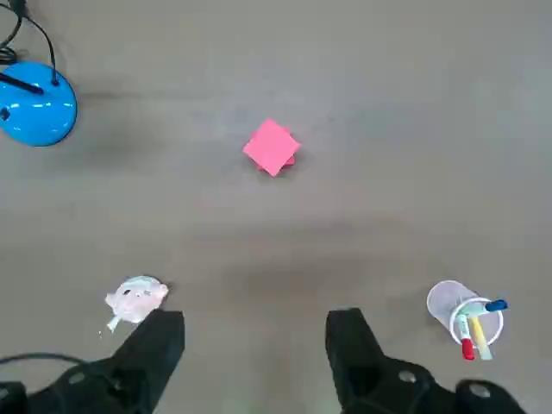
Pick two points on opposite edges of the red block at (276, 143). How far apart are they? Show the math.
Real size: about 6.6 cm
Edges: (256, 164), (289, 131)
Apparent size = sqrt((289 - 256)^2 + (164 - 131)^2) = 47 px
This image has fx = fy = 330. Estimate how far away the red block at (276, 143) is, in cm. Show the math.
Depth = focal length * real size / apparent size = 330 * 6.6 / 47 = 46.3 cm
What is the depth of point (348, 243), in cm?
62.4
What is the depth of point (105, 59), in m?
0.567
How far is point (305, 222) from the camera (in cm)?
61.7
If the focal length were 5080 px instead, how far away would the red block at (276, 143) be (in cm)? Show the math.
Depth = focal length * real size / apparent size = 5080 * 6.6 / 47 = 713.4 cm
